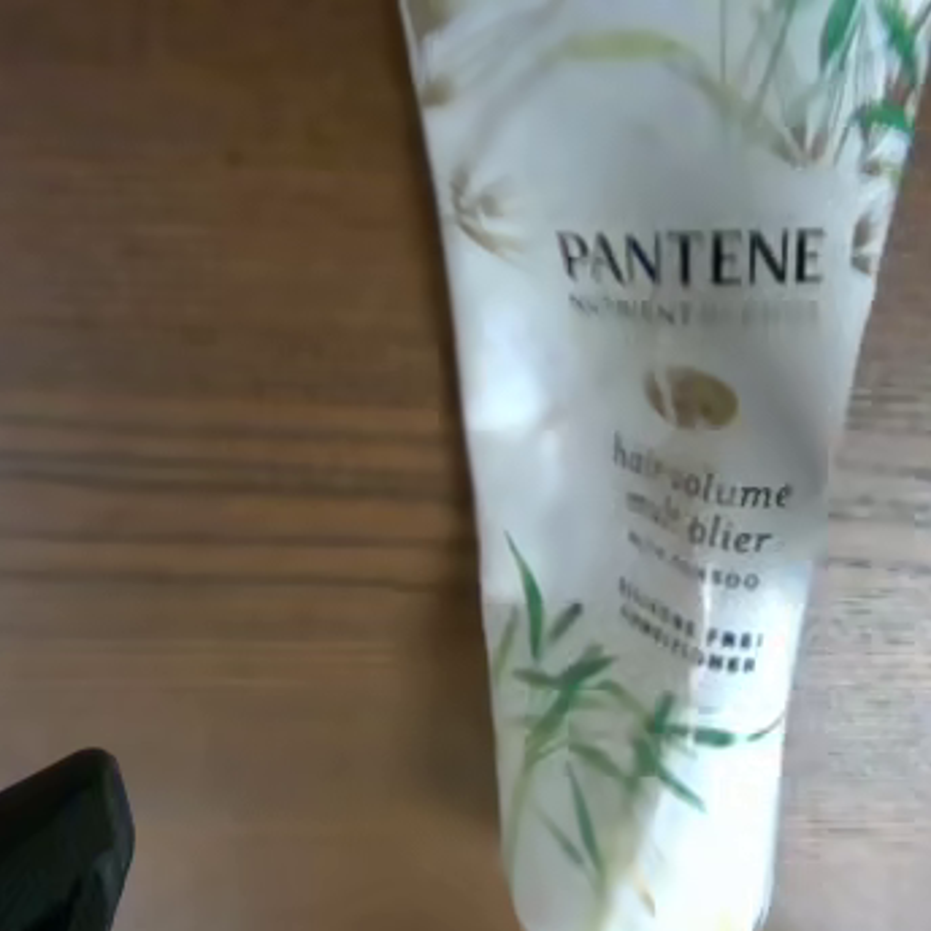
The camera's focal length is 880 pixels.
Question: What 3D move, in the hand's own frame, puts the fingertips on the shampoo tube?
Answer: 1.2 cm right, then 6.6 cm up, then 3.1 cm forward

